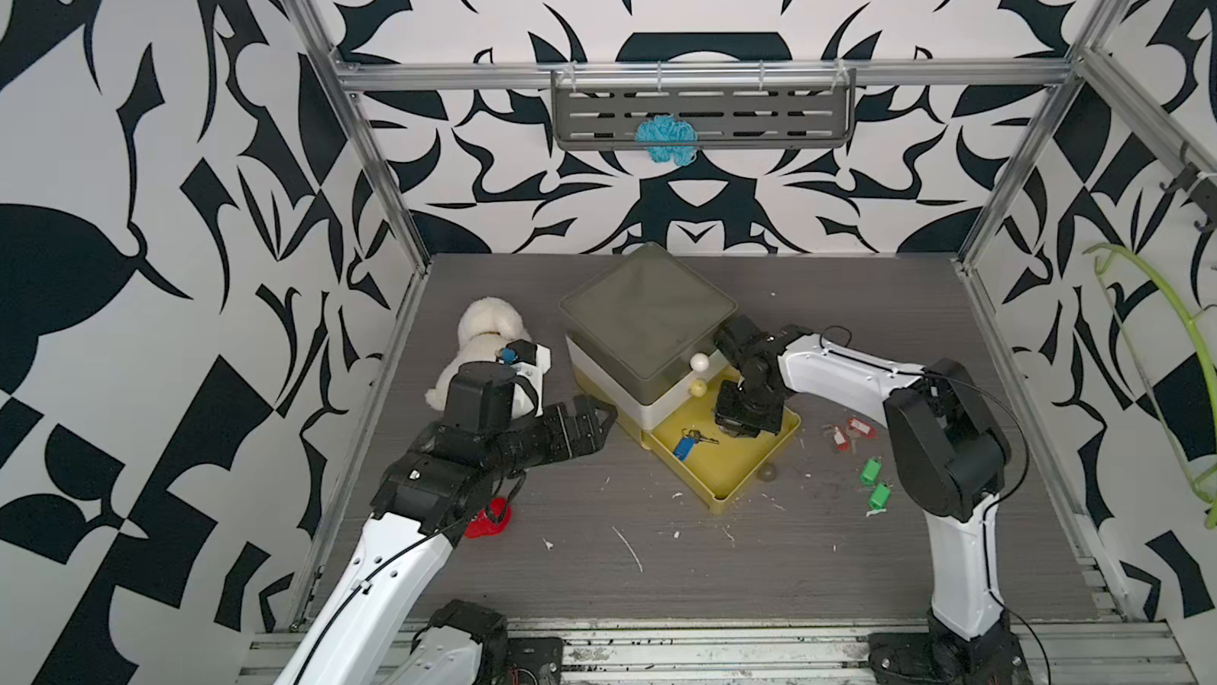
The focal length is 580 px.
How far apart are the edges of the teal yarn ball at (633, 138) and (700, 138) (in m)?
0.107
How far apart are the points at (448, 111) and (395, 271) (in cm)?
41.3
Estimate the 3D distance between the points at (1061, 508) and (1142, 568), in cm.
11.8
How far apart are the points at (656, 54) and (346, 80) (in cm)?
50.6
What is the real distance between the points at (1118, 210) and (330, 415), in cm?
128.5
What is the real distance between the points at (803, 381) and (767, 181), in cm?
55.8
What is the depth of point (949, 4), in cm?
88.6
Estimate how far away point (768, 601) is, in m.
0.810
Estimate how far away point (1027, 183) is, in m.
1.094
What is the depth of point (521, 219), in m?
1.184
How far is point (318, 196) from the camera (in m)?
0.920
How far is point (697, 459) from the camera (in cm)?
93.6
